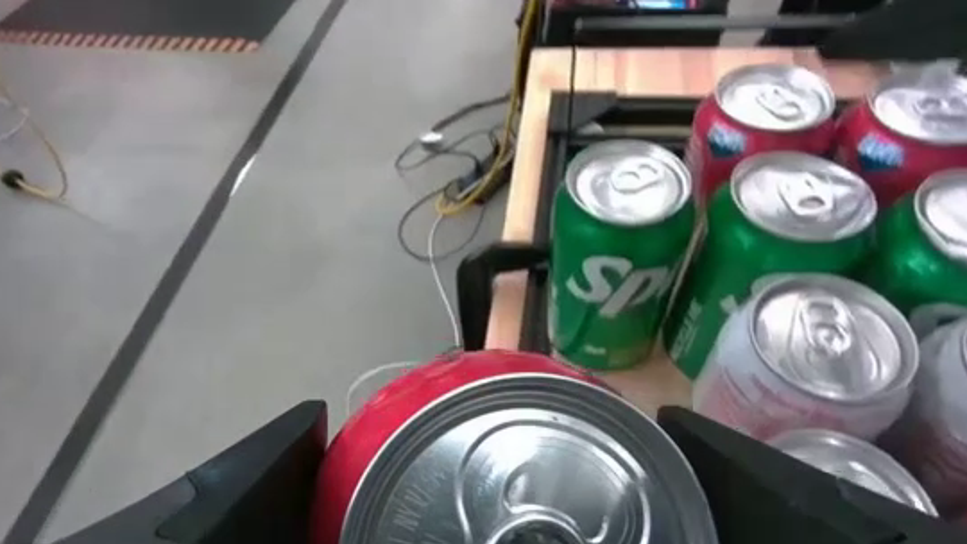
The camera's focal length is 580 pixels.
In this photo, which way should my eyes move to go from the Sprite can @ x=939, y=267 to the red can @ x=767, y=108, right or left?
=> Left.
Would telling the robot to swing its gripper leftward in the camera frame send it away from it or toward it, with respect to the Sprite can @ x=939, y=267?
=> Away from it.
